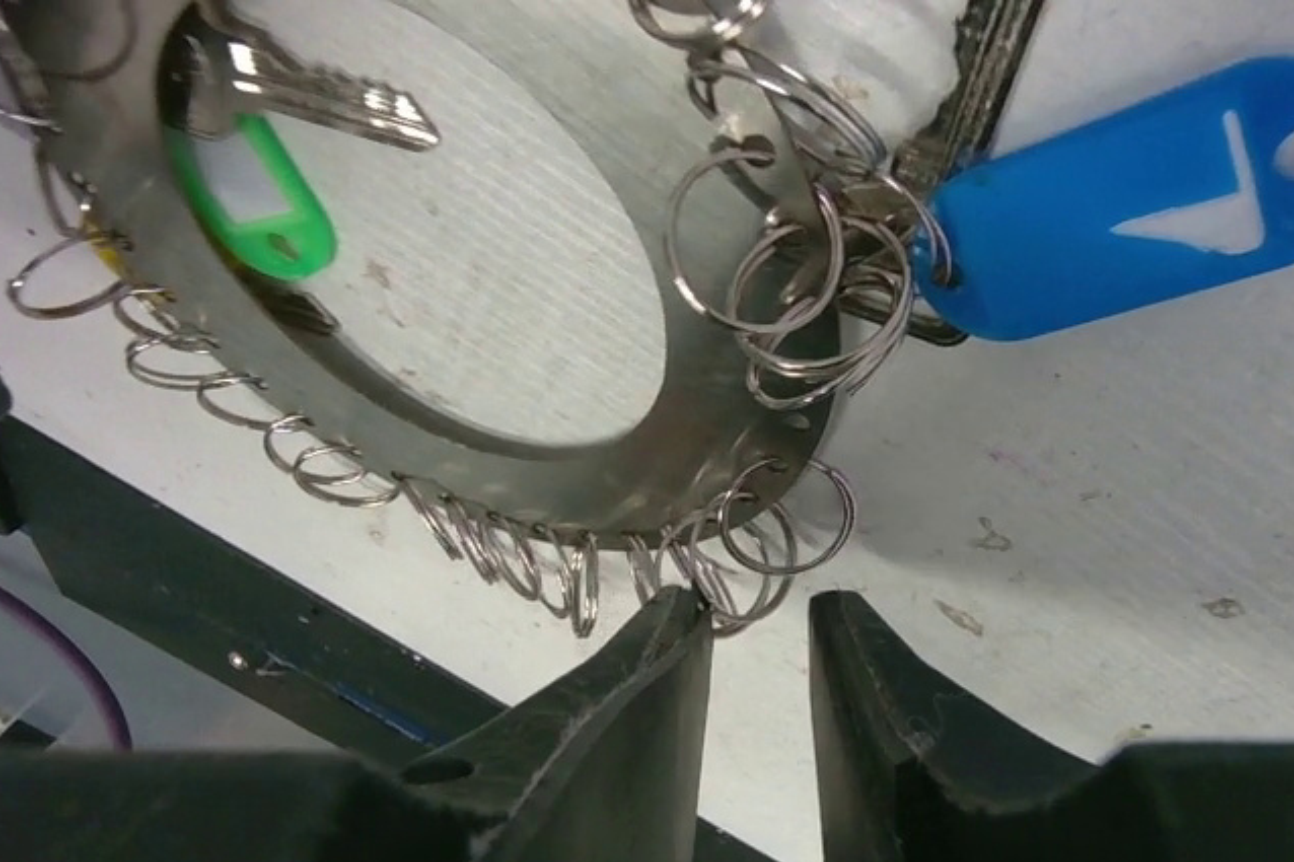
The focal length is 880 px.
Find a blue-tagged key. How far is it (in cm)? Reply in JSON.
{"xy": [1159, 191], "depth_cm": 9.5}
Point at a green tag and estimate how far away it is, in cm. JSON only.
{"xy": [254, 191], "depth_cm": 14.9}
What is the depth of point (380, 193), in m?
0.141
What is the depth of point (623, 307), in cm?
14.0
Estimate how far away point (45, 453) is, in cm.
26.8
